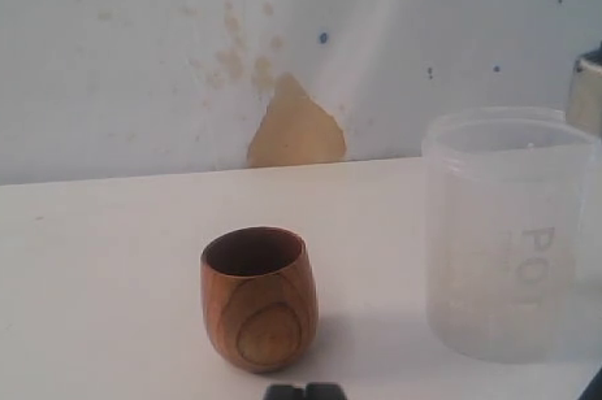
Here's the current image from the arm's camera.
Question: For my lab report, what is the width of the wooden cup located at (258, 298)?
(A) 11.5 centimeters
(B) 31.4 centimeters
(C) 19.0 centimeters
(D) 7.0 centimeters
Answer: D

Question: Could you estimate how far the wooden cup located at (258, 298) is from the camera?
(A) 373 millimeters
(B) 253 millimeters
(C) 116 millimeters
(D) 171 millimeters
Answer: A

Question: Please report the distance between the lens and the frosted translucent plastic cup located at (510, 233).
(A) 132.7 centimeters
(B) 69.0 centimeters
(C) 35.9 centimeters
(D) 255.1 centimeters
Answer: C

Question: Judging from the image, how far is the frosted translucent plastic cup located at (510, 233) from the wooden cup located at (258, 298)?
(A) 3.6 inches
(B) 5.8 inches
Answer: B

